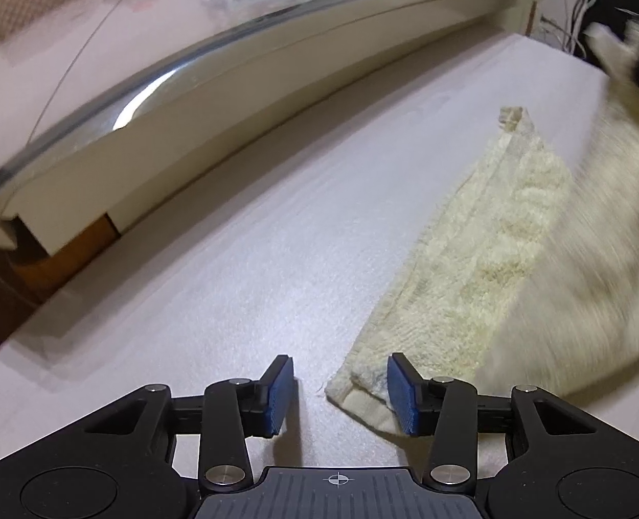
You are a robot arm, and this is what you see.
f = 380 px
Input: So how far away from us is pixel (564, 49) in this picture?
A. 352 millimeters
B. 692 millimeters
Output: B.
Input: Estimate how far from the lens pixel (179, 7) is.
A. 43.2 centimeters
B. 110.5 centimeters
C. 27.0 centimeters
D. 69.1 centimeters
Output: C.
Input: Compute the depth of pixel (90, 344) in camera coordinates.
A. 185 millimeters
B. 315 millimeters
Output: A.
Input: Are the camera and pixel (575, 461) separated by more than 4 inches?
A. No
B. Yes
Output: A.
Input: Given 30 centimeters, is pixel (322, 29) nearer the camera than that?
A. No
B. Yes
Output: B.
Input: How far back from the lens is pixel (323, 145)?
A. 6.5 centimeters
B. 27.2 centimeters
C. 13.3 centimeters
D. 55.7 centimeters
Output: B.
